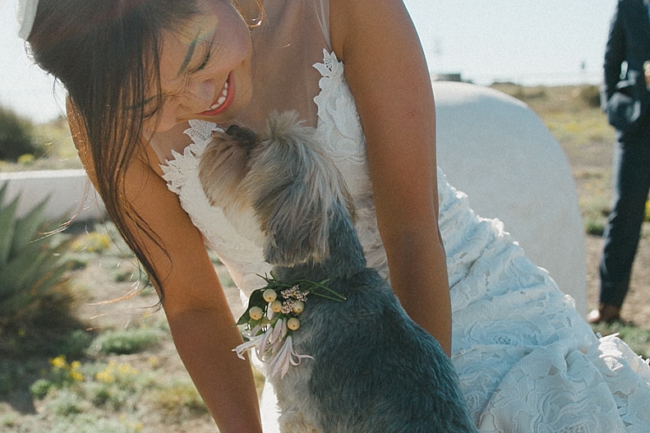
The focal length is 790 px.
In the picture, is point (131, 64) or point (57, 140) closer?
point (131, 64)

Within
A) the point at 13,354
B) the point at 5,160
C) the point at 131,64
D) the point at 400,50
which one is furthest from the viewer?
the point at 5,160

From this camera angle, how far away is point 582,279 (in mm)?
5068

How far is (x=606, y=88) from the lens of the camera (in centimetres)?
699

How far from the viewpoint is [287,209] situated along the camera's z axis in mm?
2138

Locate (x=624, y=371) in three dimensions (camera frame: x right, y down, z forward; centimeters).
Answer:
(83, 43, 217)

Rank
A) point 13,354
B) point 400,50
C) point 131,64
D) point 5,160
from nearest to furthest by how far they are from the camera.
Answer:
point 131,64 < point 400,50 < point 13,354 < point 5,160

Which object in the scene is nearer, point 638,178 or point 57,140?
point 638,178

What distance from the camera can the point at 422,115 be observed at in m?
2.38

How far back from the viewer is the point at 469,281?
2457 millimetres

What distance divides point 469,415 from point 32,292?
5.35 metres

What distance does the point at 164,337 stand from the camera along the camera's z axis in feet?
21.2

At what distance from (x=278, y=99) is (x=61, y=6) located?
77 cm

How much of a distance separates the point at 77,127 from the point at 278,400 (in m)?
1.04

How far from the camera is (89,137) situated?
6.82 ft

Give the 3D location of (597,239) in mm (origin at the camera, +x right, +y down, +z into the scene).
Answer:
(3205, 266, 9209)

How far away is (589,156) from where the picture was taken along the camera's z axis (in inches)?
662

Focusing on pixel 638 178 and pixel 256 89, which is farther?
pixel 638 178

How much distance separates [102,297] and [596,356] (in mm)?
5746

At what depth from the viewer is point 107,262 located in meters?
8.60

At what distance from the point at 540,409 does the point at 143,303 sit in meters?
5.84

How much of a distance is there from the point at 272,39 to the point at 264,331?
975 mm

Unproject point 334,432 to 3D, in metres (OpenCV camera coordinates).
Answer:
(0.02, 0.55, 2.00)
